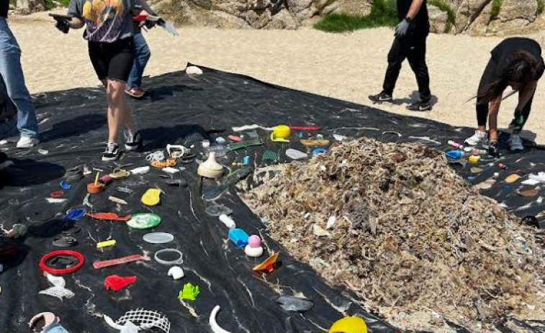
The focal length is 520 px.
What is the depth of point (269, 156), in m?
4.793
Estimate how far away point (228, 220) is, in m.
3.615
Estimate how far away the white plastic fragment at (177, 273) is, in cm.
300.2
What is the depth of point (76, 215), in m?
3.600
